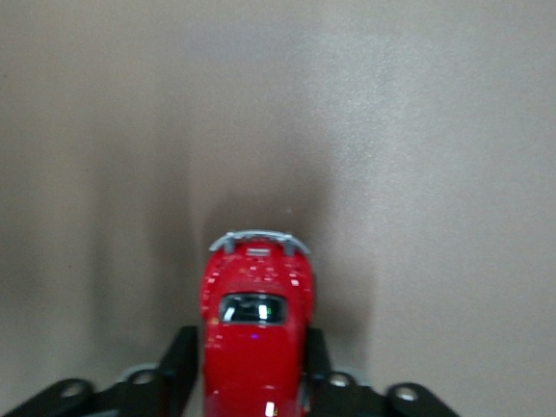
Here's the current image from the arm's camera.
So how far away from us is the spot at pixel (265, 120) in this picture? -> 15.1 cm
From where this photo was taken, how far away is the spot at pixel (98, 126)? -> 15.2 cm
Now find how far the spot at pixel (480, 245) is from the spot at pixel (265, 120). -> 10.3 cm
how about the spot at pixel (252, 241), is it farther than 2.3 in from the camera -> yes
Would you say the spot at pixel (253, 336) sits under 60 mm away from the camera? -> no
